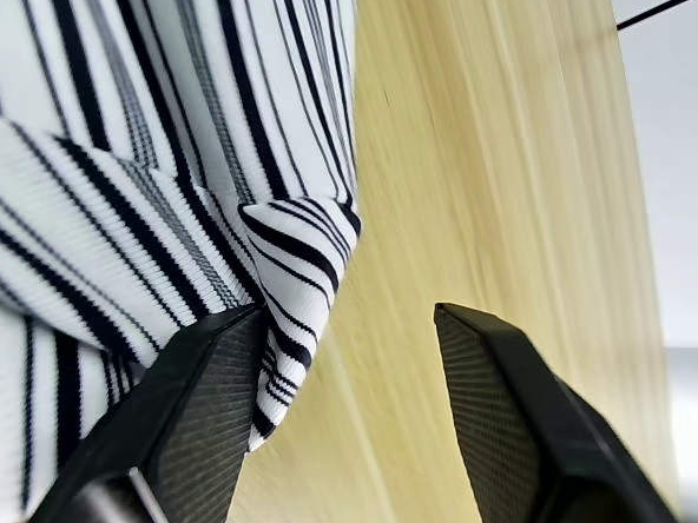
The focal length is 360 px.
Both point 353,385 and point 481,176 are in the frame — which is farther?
point 481,176

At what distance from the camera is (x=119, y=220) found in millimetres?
78

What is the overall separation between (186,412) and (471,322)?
2.25 inches

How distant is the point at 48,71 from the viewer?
0.075 meters

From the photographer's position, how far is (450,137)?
0.190 meters

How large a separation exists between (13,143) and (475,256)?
0.611 ft

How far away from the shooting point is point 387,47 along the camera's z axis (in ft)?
0.530

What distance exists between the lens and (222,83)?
0.094 m

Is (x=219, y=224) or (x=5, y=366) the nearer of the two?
(x=5, y=366)

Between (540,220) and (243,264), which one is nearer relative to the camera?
(243,264)

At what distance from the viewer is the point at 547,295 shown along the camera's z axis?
26.8cm

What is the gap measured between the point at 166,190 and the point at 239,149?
0.021 metres

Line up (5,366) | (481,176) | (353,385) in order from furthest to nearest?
1. (481,176)
2. (353,385)
3. (5,366)

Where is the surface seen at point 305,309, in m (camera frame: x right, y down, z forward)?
(-0.012, 0.014, 0.100)

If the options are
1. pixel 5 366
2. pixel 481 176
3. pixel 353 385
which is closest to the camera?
pixel 5 366

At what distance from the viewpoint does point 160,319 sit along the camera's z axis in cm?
8.1

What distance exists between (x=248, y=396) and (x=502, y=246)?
18.7 centimetres

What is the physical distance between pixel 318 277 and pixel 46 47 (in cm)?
7.6

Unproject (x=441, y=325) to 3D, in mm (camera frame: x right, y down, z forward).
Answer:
(25, 17, 95)

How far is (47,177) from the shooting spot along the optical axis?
0.071 metres

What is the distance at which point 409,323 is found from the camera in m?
0.153

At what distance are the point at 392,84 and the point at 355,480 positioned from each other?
0.520 ft

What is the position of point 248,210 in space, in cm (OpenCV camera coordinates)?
(-2.6, -1.3, 9.6)
